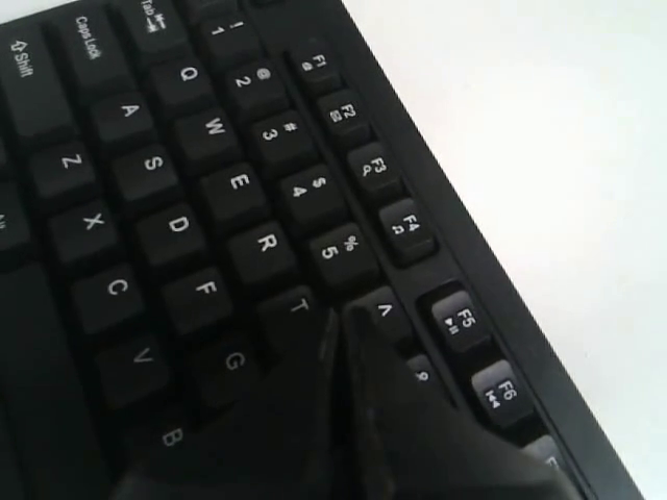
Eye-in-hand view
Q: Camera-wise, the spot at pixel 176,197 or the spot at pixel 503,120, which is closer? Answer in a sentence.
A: The closer one is the spot at pixel 176,197.
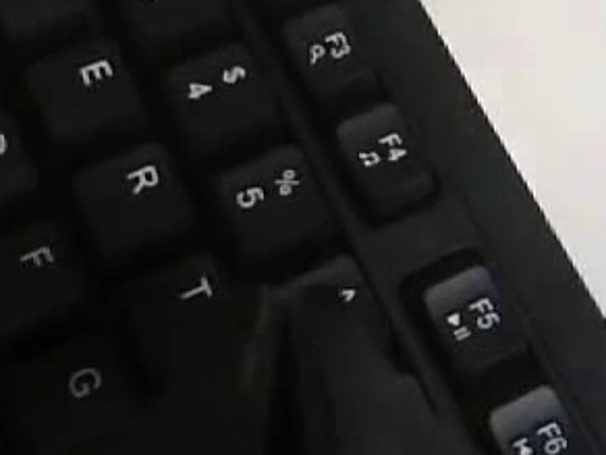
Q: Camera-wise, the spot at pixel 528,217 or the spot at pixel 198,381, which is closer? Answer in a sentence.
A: The closer one is the spot at pixel 198,381.
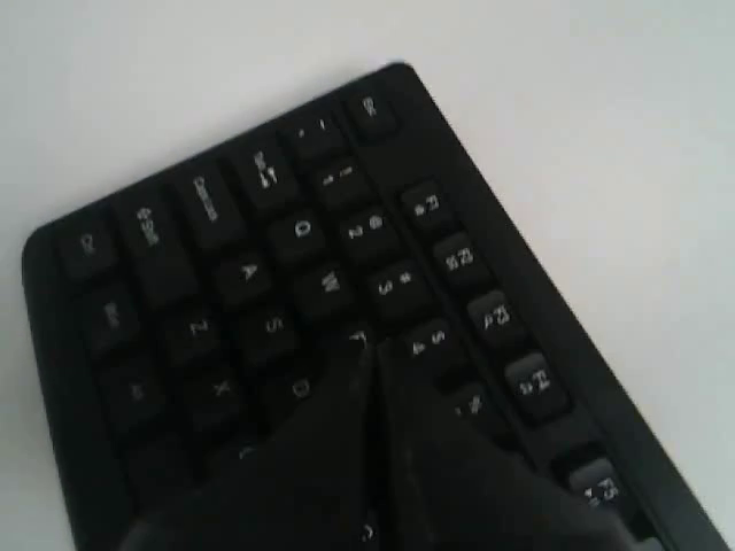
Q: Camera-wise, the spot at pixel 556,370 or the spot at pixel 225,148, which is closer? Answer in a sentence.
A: The closer one is the spot at pixel 556,370.
